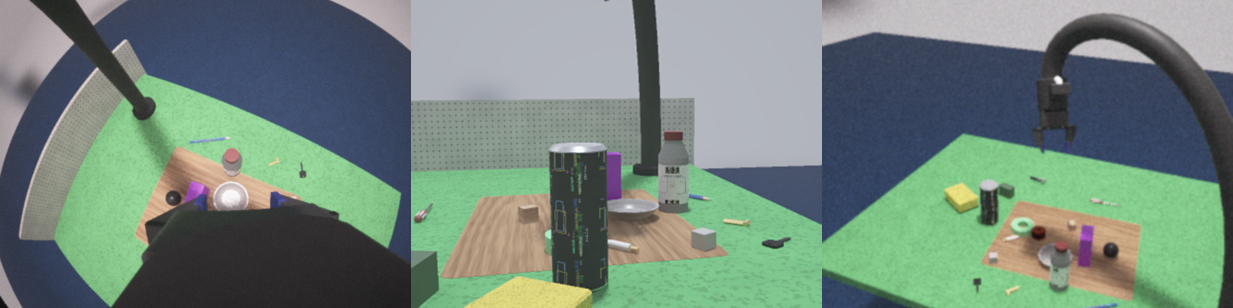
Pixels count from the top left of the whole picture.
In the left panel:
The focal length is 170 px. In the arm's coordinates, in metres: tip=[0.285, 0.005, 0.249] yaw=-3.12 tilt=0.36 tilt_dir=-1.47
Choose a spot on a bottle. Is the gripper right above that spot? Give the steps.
Bottle: at (232, 159)
Going straight down, the gripper lands at: (235, 205)
Gap right in the picture ~ -0.006 m
Gap up in the picture ~ 0.093 m
Picture right, in the arm's axes = (cos(yaw), sin(yaw)) = (cos(-3.12), sin(-3.12)) = (-1.000, -0.022)
Picture up, in the arm's axes = (-sin(yaw), cos(yaw)) = (0.022, -1.000)
Move = gap right * picture right + gap up * picture up = -0.006 * (-1.000, -0.022) + 0.093 * (0.022, -1.000) = (0.008, -0.093) m
Goal = tip + move = (0.285, 0.005) + (0.008, -0.093) = (0.293, -0.088) m
Length of the move = sqrt(0.008**2 + (-0.093)**2) = 0.093 m
Lined up (within 0.02 m)? 0.093 >= 0.02, so no
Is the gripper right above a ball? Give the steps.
Ball: at (173, 198)
Going straight down, the gripper lands at: (235, 205)
Gap right in the picture ~ -0.157 m
Gap up in the picture ~ 0.016 m
Picture right, in the arm's axes = (cos(yaw), sin(yaw)) = (cos(-3.12), sin(-3.12)) = (-1.000, -0.022)
Picture up, in the arm's axes = (-sin(yaw), cos(yaw)) = (0.022, -1.000)
Move = gap right * picture right + gap up * picture up = -0.157 * (-1.000, -0.022) + 0.016 * (0.022, -1.000) = (0.157, -0.013) m
Goal = tip + move = (0.285, 0.005) + (0.157, -0.013) = (0.442, -0.008) m
Length of the move = sqrt(0.157**2 + (-0.013)**2) = 0.158 m
Lined up (within 0.02 m)? 0.158 >= 0.02, so no
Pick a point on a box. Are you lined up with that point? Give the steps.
Box: at (195, 191)
Going straight down, the gripper lands at: (235, 205)
Gap right in the picture ~ -0.087 m
Gap up in the picture ~ 0.032 m
Picture right, in the arm's axes = (cos(yaw), sin(yaw)) = (cos(-3.12), sin(-3.12)) = (-1.000, -0.022)
Picture up, in the arm's axes = (-sin(yaw), cos(yaw)) = (0.022, -1.000)
Move = gap right * picture right + gap up * picture up = -0.087 * (-1.000, -0.022) + 0.032 * (0.022, -1.000) = (0.088, -0.030) m
Goal = tip + move = (0.285, 0.005) + (0.088, -0.030) = (0.373, -0.025) m
Length of the move = sqrt(0.088**2 + (-0.030)**2) = 0.093 m
Lined up (within 0.02 m)? 0.093 >= 0.02, so no
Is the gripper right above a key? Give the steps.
Key: at (302, 171)
Going straight down, the gripper lands at: (235, 205)
Gap right in the picture ~ 0.195 m
Gap up in the picture ~ 0.079 m
Picture right, in the arm's axes = (cos(yaw), sin(yaw)) = (cos(-3.12), sin(-3.12)) = (-1.000, -0.022)
Picture up, in the arm's axes = (-sin(yaw), cos(yaw)) = (0.022, -1.000)
Move = gap right * picture right + gap up * picture up = 0.195 * (-1.000, -0.022) + 0.079 * (0.022, -1.000) = (-0.193, -0.083) m
Goal = tip + move = (0.285, 0.005) + (-0.193, -0.083) = (0.092, -0.078) m
Length of the move = sqrt((-0.193)**2 + (-0.083)**2) = 0.210 m
Lined up (within 0.02 m)? 0.210 >= 0.02, so no
